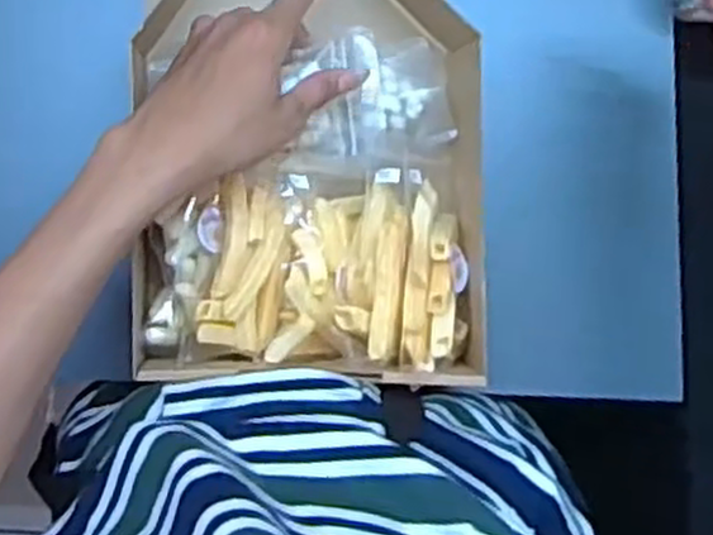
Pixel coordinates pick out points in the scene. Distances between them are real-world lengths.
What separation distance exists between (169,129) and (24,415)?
16.5 centimetres

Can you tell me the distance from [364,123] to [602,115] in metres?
0.174

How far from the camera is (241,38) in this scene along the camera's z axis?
0.516 meters

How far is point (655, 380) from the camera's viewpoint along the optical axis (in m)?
0.682

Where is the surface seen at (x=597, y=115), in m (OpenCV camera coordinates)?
(0.160, -0.107, 0.686)

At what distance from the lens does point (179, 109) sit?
0.495m

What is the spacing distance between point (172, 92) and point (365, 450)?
208 mm

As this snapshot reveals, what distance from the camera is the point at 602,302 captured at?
2.279 ft

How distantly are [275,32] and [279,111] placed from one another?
0.046 m

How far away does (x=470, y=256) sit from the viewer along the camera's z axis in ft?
2.046

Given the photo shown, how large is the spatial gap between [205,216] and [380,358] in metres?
0.134

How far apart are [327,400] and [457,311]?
10.8 centimetres

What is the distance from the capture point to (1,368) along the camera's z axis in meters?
0.447

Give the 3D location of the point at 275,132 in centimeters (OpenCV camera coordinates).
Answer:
(-4.5, -7.5, 52.3)

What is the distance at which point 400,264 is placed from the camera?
23.20 inches

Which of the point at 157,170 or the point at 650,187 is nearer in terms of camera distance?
the point at 157,170

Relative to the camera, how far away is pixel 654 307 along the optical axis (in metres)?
0.683

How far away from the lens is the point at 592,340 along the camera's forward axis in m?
0.695

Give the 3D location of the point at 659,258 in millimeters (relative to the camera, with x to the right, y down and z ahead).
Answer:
(193, -10, 681)
